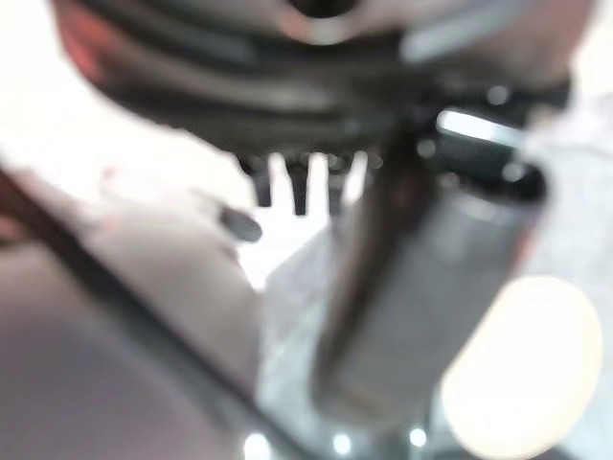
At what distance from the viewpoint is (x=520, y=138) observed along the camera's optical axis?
0.048 metres

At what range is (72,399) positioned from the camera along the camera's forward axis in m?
0.093

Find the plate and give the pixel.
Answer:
(522, 368)

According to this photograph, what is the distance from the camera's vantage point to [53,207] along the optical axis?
138 mm

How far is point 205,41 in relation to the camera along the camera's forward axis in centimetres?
4.1

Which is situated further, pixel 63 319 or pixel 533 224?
pixel 63 319

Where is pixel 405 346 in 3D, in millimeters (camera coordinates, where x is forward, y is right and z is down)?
(61, 18, 22)

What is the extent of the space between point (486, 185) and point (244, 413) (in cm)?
11.7

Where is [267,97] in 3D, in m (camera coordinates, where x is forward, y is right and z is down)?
(0.047, -0.008, -0.023)

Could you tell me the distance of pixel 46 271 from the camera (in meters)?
0.098

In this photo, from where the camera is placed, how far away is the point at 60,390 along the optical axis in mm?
92

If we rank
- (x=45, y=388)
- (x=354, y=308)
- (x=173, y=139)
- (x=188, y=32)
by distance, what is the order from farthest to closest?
1. (x=173, y=139)
2. (x=45, y=388)
3. (x=354, y=308)
4. (x=188, y=32)

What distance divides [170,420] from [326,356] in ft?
0.231

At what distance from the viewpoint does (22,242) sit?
0.319ft

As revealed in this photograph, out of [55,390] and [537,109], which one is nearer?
[537,109]

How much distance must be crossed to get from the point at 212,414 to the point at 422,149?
0.117 m

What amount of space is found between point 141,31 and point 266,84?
0.018m

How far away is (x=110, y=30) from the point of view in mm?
40
